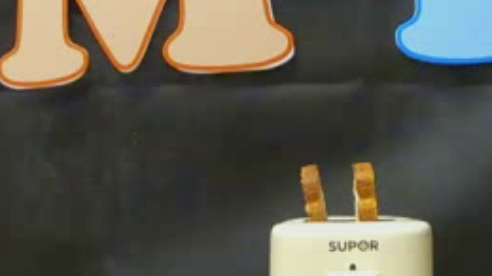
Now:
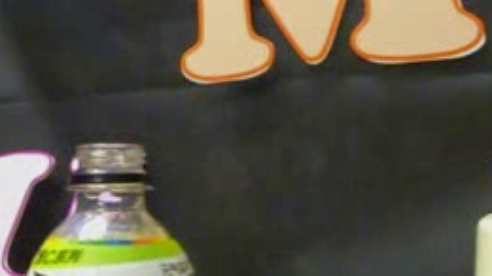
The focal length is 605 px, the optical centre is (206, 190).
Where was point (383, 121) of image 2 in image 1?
[191, 129]
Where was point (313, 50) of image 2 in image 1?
[126, 58]
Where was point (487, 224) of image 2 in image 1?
[281, 229]
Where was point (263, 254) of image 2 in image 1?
[76, 257]
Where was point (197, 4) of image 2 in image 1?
[17, 10]
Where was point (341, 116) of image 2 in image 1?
[151, 123]
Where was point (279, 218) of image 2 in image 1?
[86, 223]
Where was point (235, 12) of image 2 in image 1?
[53, 19]
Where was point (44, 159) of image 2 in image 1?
out of view
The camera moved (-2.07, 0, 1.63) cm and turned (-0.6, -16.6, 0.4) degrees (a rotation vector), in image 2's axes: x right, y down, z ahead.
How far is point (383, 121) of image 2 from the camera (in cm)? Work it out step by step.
In image 1: (191, 129)
Lens distortion: too large to triangulate
Depth ≈ 68.1 cm
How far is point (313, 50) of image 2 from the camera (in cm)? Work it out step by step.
In image 1: (126, 58)
Lens distortion: too large to triangulate
Depth ≈ 71.5 cm
